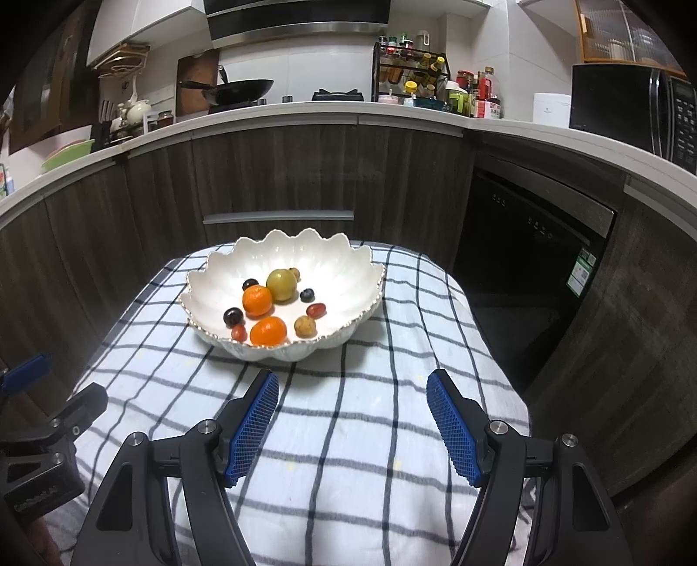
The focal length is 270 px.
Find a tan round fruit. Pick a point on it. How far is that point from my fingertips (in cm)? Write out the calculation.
Where the fingertips would meet: at (354, 373), depth ≈ 12.9 cm
Tan round fruit: at (282, 281), depth ≈ 37.0 cm
Ahead = object depth - fingertip depth = 37.0 - 12.9 = 24.1 cm
Right of the fingertips ≈ -10.1 cm
Down from the fingertips ≈ -6.2 cm
Straight-line distance = sqrt(ahead^2 + right^2 + down^2) = sqrt(24.1^2 + (-10.1)^2 + (-6.2)^2) = 26.9 cm
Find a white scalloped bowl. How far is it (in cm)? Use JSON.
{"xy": [342, 274], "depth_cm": 42.3}
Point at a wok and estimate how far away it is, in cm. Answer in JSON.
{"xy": [240, 91], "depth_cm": 76.2}
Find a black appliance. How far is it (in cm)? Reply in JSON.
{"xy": [531, 248], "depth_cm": 51.2}
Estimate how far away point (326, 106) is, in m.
0.658
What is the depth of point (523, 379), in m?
0.540
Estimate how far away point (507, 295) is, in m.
0.632
